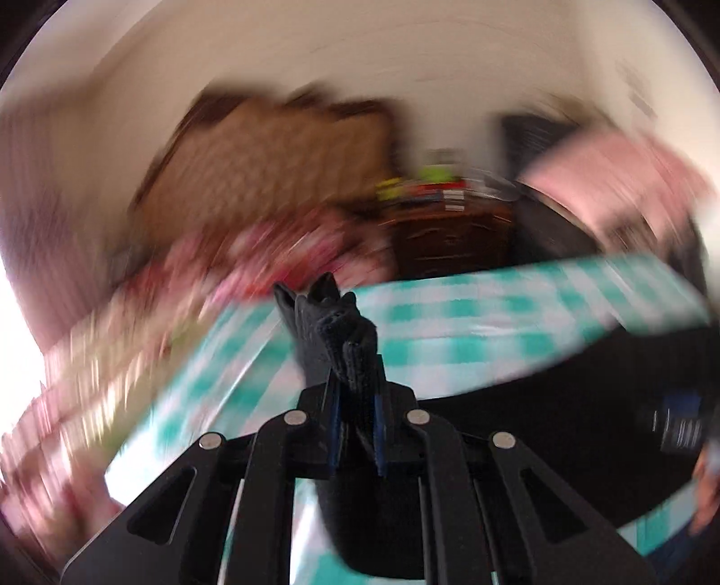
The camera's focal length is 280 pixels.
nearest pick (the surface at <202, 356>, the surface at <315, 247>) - The surface at <202, 356>
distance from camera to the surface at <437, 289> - 54.9 centimetres
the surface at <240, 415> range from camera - 36.7 centimetres
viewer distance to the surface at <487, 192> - 119.0 centimetres
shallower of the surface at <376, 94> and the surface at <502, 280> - The surface at <502, 280>
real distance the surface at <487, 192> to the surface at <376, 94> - 79.0 centimetres
